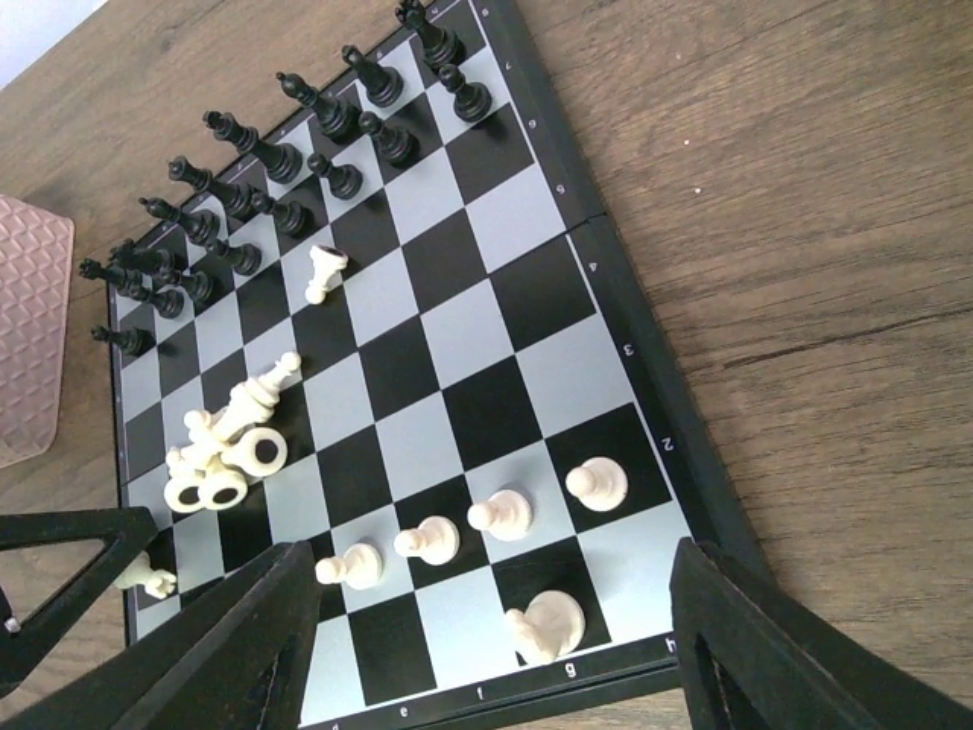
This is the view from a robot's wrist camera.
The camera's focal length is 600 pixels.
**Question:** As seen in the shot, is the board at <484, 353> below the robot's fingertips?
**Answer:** No.

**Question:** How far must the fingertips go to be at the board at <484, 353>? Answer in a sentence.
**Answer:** It's 12.3 centimetres.

